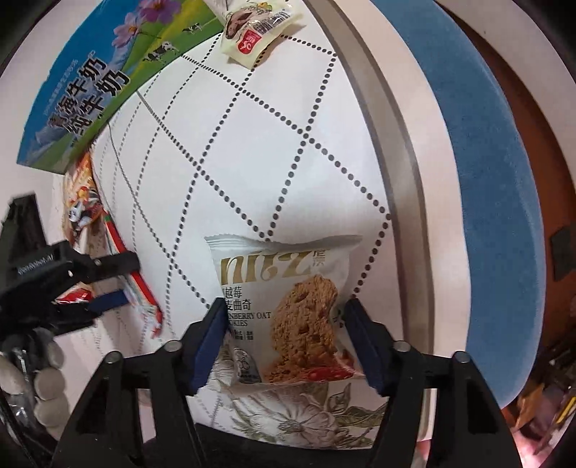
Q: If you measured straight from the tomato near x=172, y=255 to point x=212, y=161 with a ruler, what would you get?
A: No tomato visible
